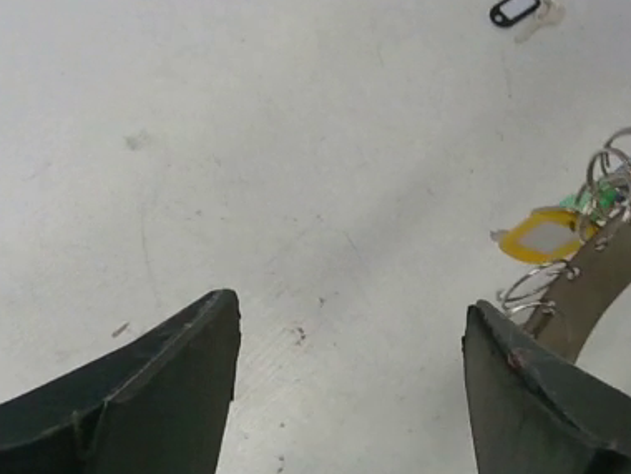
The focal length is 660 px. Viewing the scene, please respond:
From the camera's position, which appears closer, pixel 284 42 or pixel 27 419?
pixel 27 419

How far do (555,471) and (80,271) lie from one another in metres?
0.40

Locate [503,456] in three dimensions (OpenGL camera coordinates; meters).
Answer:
(0.030, -0.034, -0.100)

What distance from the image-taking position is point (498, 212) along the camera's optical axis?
456 mm

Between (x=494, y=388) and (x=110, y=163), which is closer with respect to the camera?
(x=494, y=388)

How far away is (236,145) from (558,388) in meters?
0.39

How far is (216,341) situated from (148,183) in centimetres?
33.6

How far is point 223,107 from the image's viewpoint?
0.47 meters

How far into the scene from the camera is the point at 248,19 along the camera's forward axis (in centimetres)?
49.2

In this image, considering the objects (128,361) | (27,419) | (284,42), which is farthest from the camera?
(284,42)

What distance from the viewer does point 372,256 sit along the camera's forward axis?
442 mm

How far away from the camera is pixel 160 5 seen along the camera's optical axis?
49.2 cm

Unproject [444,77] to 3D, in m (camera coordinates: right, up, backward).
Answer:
(0.097, 0.120, -0.486)

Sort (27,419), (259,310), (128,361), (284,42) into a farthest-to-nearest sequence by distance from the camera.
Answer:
(284,42)
(259,310)
(128,361)
(27,419)

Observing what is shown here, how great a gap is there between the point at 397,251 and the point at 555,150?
14.5 cm

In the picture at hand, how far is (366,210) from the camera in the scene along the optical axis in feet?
1.48

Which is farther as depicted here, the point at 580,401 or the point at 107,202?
the point at 107,202

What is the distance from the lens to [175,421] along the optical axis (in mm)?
107

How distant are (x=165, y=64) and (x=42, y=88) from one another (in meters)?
0.09

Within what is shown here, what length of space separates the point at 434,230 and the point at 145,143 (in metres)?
0.21

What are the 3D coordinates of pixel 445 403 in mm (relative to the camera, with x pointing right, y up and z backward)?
(84, -107, -415)

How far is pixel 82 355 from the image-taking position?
0.42m

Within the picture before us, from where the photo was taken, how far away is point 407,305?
0.43 m
